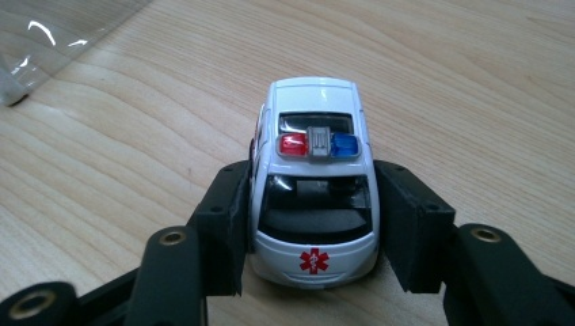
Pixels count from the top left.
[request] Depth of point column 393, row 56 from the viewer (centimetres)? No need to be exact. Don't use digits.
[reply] sixteen centimetres
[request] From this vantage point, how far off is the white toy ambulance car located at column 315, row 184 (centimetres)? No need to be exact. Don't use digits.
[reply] eight centimetres
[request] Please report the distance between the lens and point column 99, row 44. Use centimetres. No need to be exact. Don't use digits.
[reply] sixteen centimetres
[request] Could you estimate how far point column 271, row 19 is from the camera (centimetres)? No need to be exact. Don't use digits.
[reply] eighteen centimetres
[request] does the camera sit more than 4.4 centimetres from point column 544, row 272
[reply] yes
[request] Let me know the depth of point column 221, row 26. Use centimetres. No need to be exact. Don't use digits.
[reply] seventeen centimetres
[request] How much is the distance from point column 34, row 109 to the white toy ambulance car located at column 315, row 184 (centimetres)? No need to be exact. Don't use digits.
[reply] fourteen centimetres
